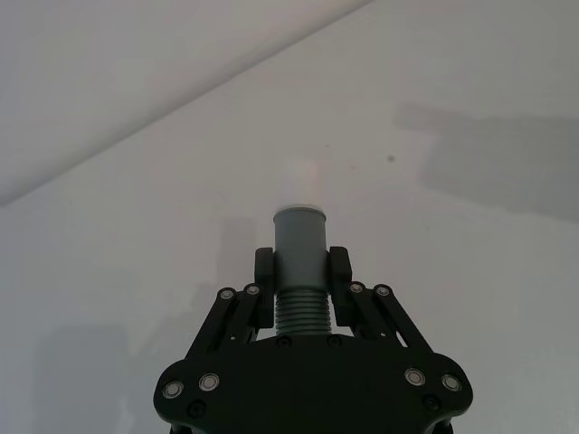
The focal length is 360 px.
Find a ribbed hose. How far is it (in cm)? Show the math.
Location: (302, 309)
Endpoints: (276, 312), (328, 312)
Span in pixels = 328 - 276 = 52 px
Actual span: about 2.2 cm
Distance from the camera = focal length * actual span / span in pixels = 360 * 2.2 / 52 = 15.2 cm
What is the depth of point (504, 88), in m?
0.311
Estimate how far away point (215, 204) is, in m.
0.269
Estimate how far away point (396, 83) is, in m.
0.322
